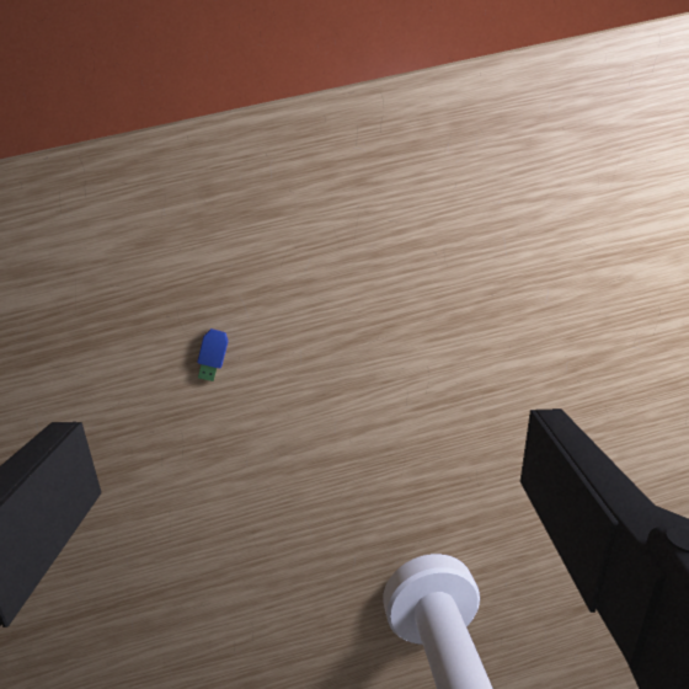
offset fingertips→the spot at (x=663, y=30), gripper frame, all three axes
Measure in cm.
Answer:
Travel 23.8 centimetres to the right, 14.6 centimetres up and 29.9 centimetres forward.
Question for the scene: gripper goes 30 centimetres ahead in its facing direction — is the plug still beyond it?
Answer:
No.
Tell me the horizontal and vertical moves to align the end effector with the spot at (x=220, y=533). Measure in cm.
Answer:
I'd say 9.7 centimetres to the left and 23.9 centimetres down.
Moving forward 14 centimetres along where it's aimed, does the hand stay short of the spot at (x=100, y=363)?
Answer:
Yes.
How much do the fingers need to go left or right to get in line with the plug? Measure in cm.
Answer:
8.9 centimetres to the left, roughly.
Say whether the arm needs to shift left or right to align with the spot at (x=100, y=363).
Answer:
Left, judging by the image.
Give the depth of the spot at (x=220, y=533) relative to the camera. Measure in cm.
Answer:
The depth is 40.6 centimetres.
